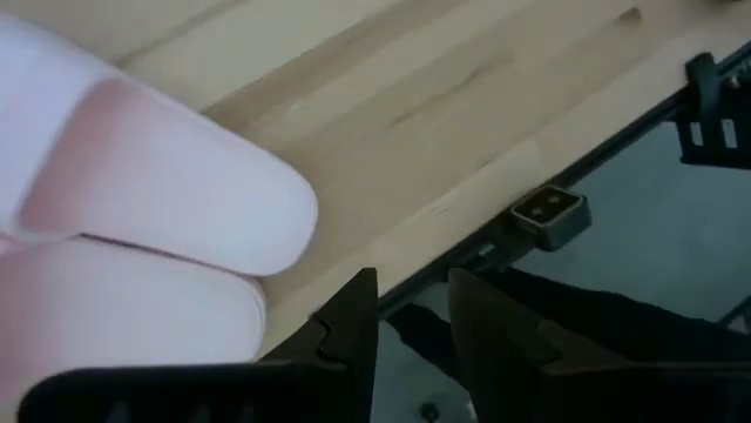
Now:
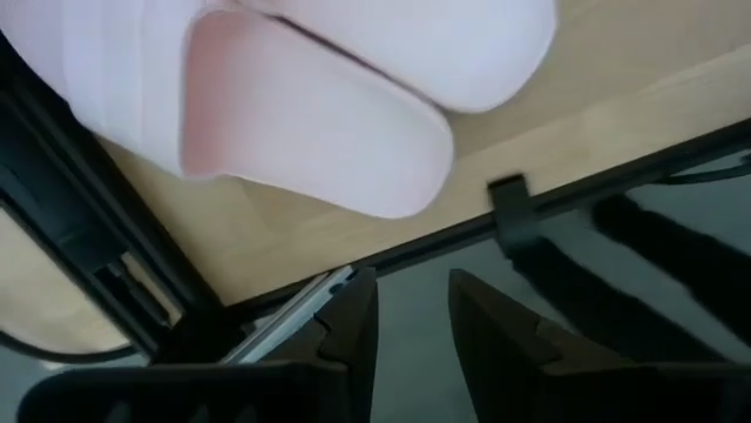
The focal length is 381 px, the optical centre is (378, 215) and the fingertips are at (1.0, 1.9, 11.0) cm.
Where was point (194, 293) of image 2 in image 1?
out of view
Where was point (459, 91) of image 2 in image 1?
[259, 259]
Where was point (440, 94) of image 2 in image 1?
[245, 266]
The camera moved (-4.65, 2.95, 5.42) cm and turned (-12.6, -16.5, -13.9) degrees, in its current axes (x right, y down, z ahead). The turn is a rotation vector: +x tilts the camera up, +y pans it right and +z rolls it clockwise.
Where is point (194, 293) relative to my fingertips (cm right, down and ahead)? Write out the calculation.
Match in image 1: out of view, so can't triangulate
Depth ≈ 27.5 cm
Right of the camera = (x - centre x) * depth / focal length = (194 - 378) * 27.5 / 381 = -13.3 cm
Down from the camera = (y - centre y) * depth / focal length = (293 - 215) * 27.5 / 381 = 5.6 cm
From the fingertips = (right, down, depth) - fingertips = (-13.3, 5.6, 27.5) - (1.0, 1.9, 11.0) = (-14.3, 3.7, 16.5) cm
Between the fingers? no
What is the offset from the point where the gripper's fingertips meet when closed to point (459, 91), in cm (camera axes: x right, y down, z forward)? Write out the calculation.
Match in image 1: (259, 259)
Lens distortion: small
Without the rotation = (259, 259) rotated by (12.6, 16.5, 13.9) degrees = (375, 159)
Disparity in x = 375 - 459 = -84 px
Pixels from centre = 375 - 378 = -3 px
Depth = (focal length * move right - pixels from centre * move ahead) / disparity = (381 * (-4.65) - (-3) * 5.42) / (-84) = (-1771.65 - (-16.26)) / (-84) = -1755.39 / (-84) = 20.9 cm
Right of the camera = (x - centre x) * depth / focal length = (459 - 378) * 20.9 / 381 = 4.4 cm
Down from the camera = (y - centre y) * depth / focal length = (91 - 215) * 20.9 / 381 = -6.8 cm
From the fingertips = (right, down, depth) - fingertips = (4.4, -6.8, 20.9) - (1.0, 1.9, 11.0) = (3.4, -8.7, 9.9) cm
Between the fingers? no
